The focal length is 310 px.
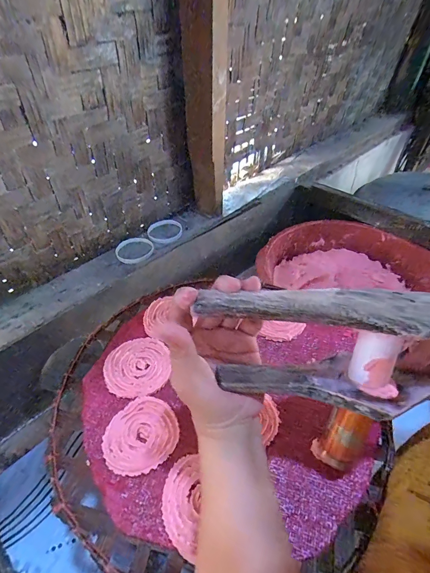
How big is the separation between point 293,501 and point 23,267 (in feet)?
1.992

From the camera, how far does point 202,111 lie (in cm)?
65.4

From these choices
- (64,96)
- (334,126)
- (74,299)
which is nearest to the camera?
(64,96)

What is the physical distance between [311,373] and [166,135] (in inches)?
24.10

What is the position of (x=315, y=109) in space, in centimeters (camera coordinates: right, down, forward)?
(33.1, -58.6, 101.9)

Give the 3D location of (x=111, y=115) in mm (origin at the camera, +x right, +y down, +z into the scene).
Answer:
(-192, -316, 570)

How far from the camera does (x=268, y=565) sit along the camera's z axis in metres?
0.201

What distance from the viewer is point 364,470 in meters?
0.311

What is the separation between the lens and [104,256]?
0.720 m

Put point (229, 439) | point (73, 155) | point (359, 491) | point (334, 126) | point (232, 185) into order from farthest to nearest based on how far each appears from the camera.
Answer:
point (334, 126), point (232, 185), point (73, 155), point (359, 491), point (229, 439)

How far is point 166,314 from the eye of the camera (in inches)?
17.96

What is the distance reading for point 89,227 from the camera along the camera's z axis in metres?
0.672

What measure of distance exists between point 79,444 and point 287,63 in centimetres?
95.2

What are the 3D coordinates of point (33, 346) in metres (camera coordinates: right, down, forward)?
(-0.341, 0.113, 0.580)

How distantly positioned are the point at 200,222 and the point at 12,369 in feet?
1.730

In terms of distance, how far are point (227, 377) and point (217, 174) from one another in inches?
24.80

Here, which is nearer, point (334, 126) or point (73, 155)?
point (73, 155)

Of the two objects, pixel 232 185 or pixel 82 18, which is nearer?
pixel 82 18

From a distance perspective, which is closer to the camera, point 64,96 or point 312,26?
point 64,96

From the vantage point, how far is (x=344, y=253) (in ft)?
2.450

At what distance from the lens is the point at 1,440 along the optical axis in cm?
53.3

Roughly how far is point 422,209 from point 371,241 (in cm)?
28.6

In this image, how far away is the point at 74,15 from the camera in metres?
0.450
